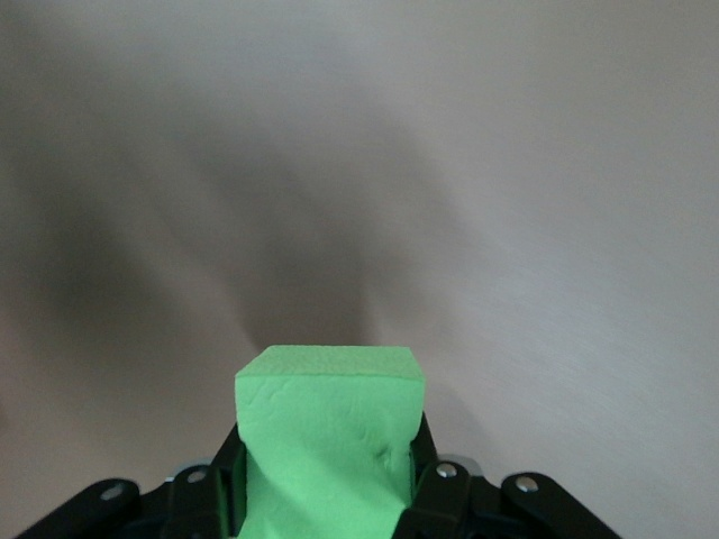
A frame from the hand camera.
Where in the image do you see the green cube, and how far from the camera (in meters)? Return JSON.
Answer: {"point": [328, 444], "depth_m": 0.131}
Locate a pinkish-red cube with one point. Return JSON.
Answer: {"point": null}
